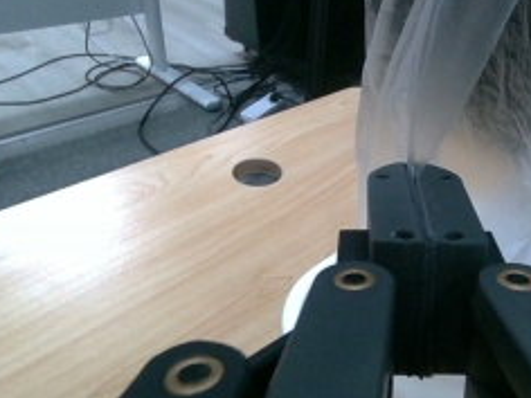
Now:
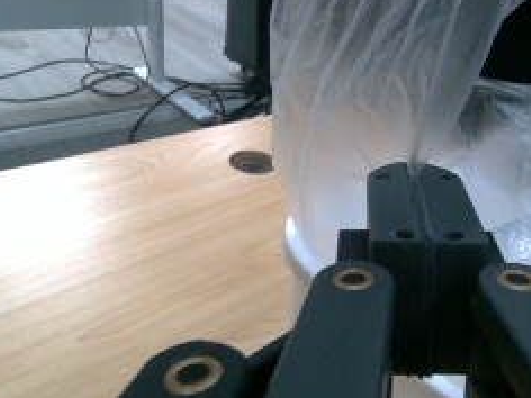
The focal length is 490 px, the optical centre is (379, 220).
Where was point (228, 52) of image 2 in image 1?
[229, 32]
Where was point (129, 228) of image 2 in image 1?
[135, 261]
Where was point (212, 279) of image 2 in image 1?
[225, 312]
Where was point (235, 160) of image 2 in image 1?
[238, 171]
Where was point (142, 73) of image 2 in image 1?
[145, 62]
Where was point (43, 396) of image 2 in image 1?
out of view
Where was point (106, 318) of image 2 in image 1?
[119, 367]
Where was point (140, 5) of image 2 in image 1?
out of view
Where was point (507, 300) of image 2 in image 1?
on the gripper
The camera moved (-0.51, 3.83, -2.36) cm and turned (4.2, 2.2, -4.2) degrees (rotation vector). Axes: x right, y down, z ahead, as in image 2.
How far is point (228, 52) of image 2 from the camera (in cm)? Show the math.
Match in image 1: (229, 32)
Lens distortion: small
With the camera's turn undone = (229, 32) rotated by (-4.2, -2.2, 4.2) degrees = (225, 59)
Disparity in y = 59 − 52 = 7 px, too small to triangulate
Depth by eye ≈ 212.6 cm
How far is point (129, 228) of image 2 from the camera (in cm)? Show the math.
Match in image 1: (135, 261)
Lens distortion: small
With the camera's turn undone = (135, 261) rotated by (-4.2, -2.2, 4.2) degrees = (105, 279)
Disparity in y = 279 − 228 = 51 px
Pixels from centre = 279 − 220 = 59 px
Depth = (focal length × move down − pixels from centre × move ahead) ÷ disparity = (490 × 3.83 − 59 × (-2.36)) ÷ 51 = (1876.7 − (-139.24)) ÷ 51 = 2015.94 ÷ 51 = 39.5 cm
